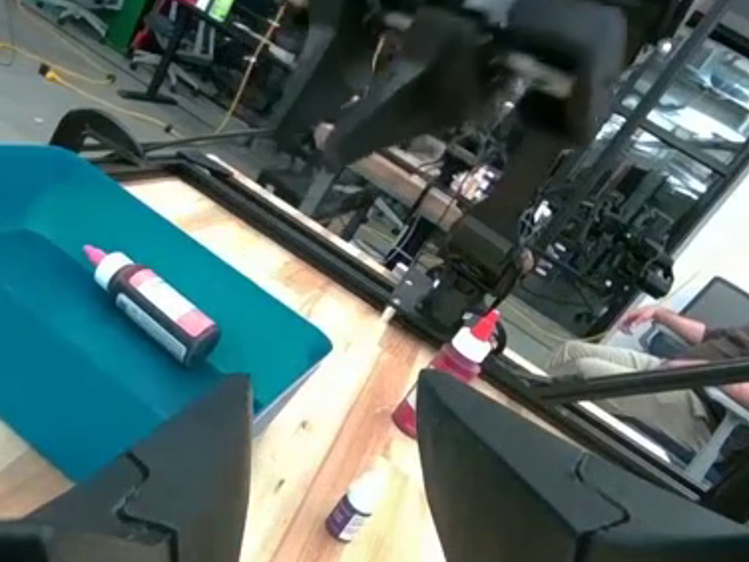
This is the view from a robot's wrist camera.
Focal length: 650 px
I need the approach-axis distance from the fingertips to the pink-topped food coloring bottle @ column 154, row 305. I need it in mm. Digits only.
307
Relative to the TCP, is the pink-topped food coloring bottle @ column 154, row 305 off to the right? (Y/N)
N
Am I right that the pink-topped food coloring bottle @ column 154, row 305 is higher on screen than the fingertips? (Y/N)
Y
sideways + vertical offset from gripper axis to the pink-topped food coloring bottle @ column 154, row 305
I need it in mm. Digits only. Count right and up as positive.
[-96, -101]
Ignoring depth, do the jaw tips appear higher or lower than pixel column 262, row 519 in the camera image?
higher
